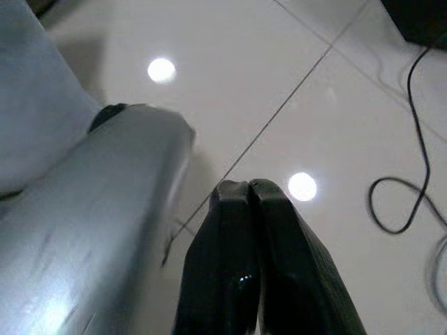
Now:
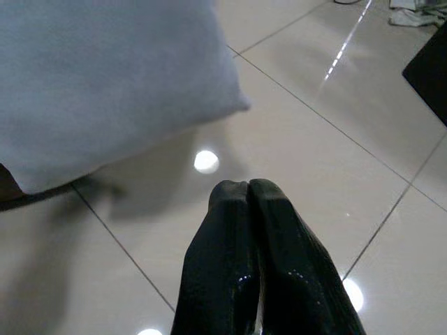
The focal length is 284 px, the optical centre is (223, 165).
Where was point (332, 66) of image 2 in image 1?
out of view
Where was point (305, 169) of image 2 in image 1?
[233, 34]
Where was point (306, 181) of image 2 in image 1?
[234, 45]
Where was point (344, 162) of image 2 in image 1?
[272, 27]
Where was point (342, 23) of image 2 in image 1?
out of view
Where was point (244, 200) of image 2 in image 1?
on the gripper
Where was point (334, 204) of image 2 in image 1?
[260, 66]
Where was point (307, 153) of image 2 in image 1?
[236, 19]
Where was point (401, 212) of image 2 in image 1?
[321, 72]
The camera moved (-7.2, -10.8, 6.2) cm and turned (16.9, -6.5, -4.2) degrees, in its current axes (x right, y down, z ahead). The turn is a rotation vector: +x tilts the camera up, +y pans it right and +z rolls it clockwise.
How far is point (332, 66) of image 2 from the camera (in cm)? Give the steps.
In image 1: out of view, so can't triangulate
Depth ≈ 84.7 cm
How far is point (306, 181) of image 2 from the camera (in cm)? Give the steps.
In image 1: (234, 45)
Lens distortion: small
Without the rotation = (234, 45) rotated by (-16.9, 6.5, 4.2) degrees = (270, 136)
Disparity in y = 136 - 181 = -45 px
Pixels from centre = 136 - 165 = -29 px
Depth = (focal length * move down - pixels from centre * move ahead) / disparity = (284 * (-10.8) - (-29) * 6.2) / (-45) = (-3067.2 - (-179.8)) / (-45) = -2887.4 / (-45) = 64.2 cm
